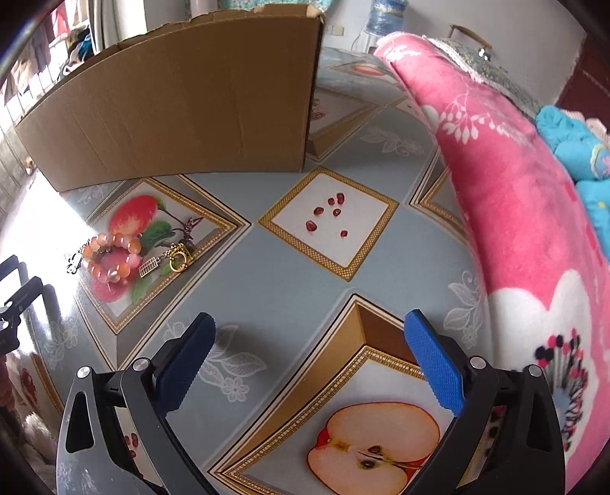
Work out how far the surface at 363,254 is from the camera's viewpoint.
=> approximately 13.2 centimetres
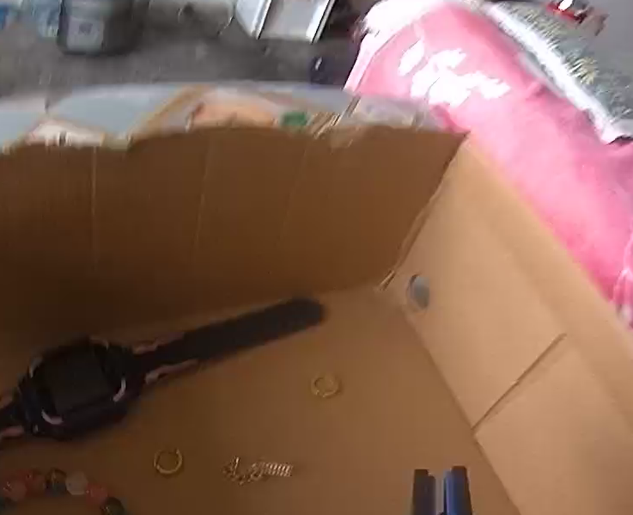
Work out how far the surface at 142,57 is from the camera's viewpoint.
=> approximately 139.9 centimetres
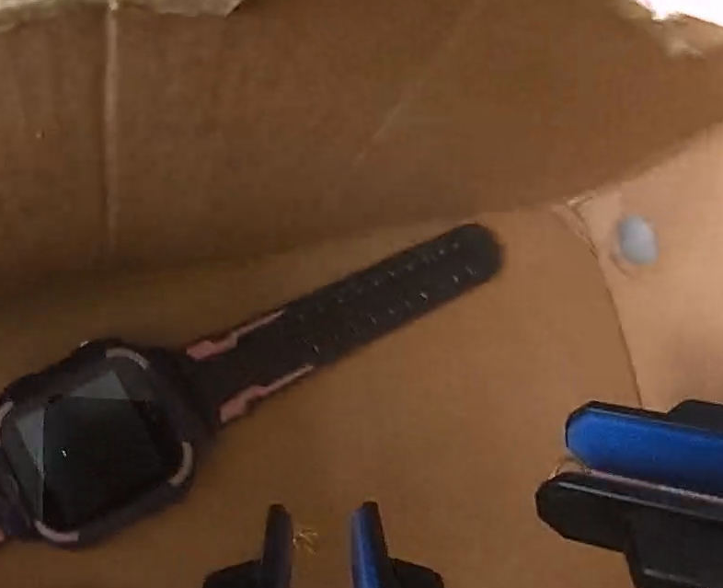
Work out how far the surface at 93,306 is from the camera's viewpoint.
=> approximately 13.1 centimetres
